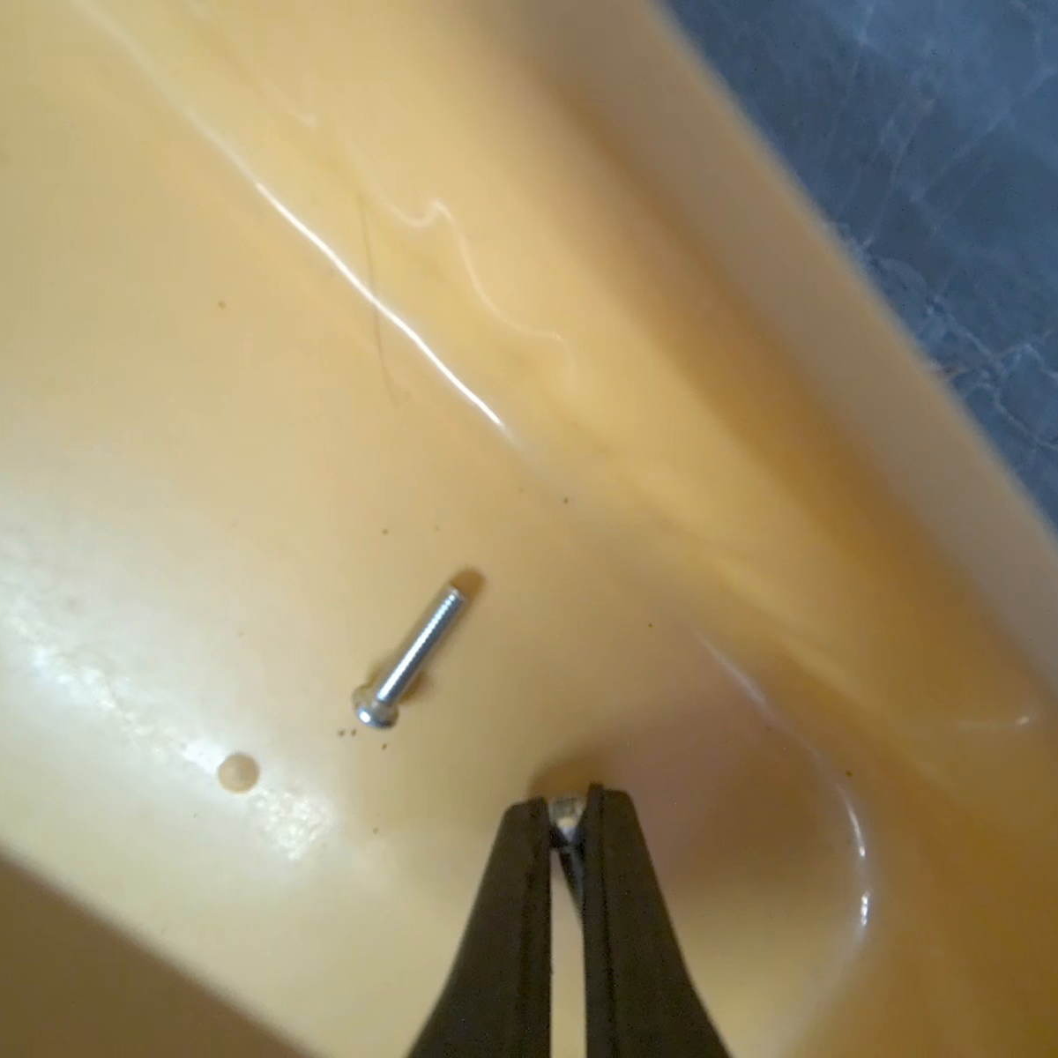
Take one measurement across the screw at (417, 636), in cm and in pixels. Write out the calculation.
Real size: about 2.5 cm
Edges: (365, 724), (448, 584)
Apparent size = sqrt((448 - 365)^2 + (724 - 584)^2) = 163 px
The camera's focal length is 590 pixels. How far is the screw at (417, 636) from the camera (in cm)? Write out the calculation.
Distance from the camera = focal length * real size / apparent size = 590 * 2.5 / 163 = 9.0 cm
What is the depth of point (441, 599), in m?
0.093
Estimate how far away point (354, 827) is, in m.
0.099
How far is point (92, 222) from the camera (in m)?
0.079
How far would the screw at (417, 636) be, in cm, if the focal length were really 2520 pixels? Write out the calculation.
Distance from the camera = focal length * real size / apparent size = 2520 * 2.5 / 163 = 38.7 cm
